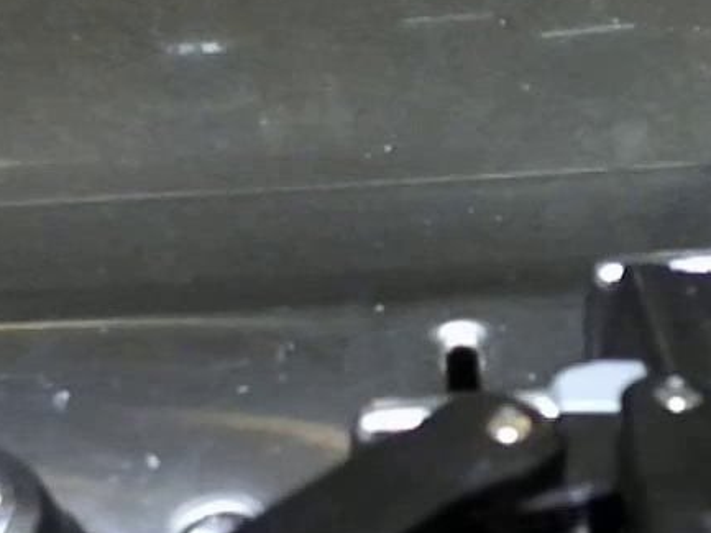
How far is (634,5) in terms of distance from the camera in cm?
22.1

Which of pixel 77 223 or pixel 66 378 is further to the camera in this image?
pixel 77 223

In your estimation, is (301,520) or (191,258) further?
(191,258)

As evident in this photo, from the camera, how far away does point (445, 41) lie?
0.742 ft

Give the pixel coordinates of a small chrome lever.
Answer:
[391, 417]

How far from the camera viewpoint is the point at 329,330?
20.3 cm

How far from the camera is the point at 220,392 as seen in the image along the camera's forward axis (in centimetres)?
19.1

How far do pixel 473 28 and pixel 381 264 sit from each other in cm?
5.3

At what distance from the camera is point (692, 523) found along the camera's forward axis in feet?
0.32

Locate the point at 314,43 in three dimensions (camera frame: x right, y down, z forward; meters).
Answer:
(-0.008, -0.042, 0.227)

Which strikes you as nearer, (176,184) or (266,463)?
(266,463)

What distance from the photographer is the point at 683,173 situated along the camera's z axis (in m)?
0.24

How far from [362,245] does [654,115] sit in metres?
0.06

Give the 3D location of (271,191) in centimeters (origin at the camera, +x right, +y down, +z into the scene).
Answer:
(-1.6, -1.5, 24.2)

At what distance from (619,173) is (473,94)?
34mm

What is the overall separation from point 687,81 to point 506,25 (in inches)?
1.46

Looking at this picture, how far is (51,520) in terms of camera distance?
6.03 inches

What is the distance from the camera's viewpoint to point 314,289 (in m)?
0.25
